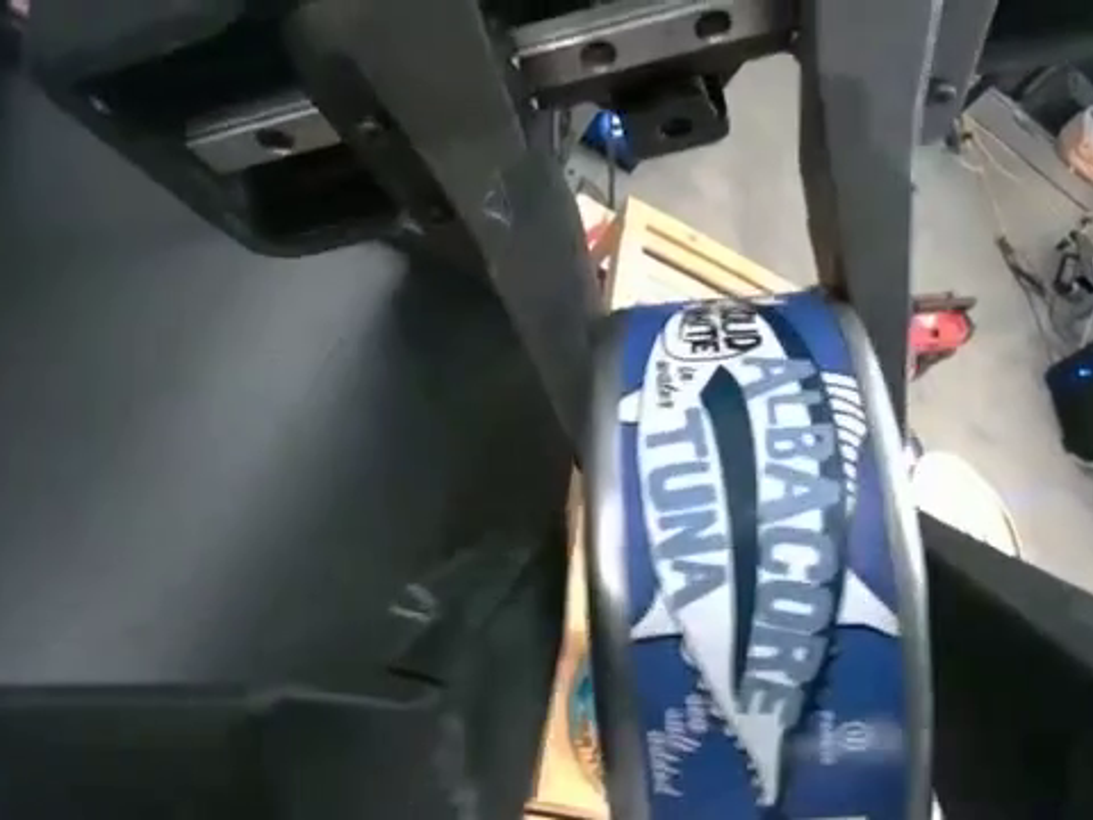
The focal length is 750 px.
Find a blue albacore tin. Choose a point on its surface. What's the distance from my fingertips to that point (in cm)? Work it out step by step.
Where the fingertips would meet: pixel (732, 531), depth ≈ 10.9 cm
Blue albacore tin: pixel (759, 613), depth ≈ 8.1 cm
Ahead = object depth - fingertip depth = 8.1 - 10.9 = -2.8 cm
Right of the fingertips ≈ 0.0 cm
Down from the fingertips ≈ 0.4 cm
Distance = √(ahead² + right² + down²) = √((-2.8)² + 0.0² + 0.4²) = 2.8 cm
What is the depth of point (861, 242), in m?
0.106
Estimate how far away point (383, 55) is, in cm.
10.6
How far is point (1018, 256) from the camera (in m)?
3.840
